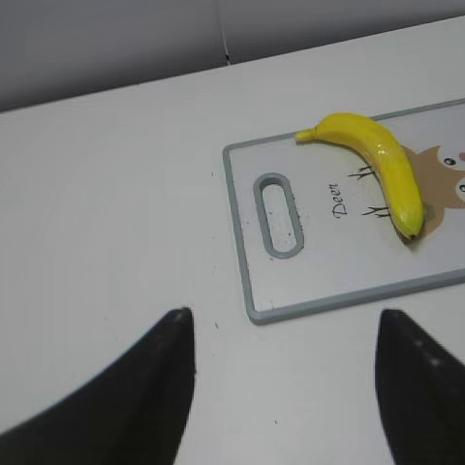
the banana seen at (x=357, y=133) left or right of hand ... Right
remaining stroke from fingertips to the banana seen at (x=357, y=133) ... 0.406 m
